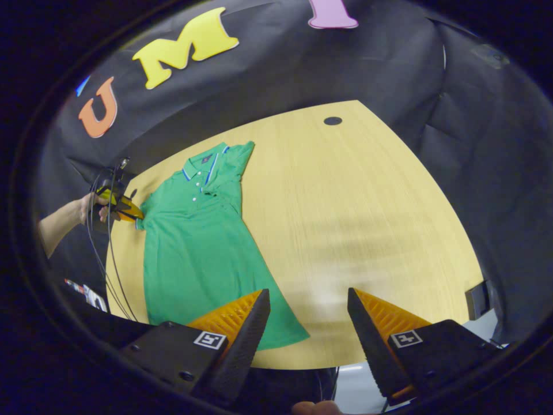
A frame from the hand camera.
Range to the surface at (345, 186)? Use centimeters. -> It's about 32.2 centimeters away.
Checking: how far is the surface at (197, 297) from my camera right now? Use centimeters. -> About 27.6 centimeters from the camera.
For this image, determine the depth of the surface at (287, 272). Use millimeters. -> 264 millimeters, roughly.
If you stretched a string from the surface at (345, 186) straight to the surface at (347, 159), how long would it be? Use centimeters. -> ~8.6 centimeters
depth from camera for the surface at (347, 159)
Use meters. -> The depth is 0.362 meters.
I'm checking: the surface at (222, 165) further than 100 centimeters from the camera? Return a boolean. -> False
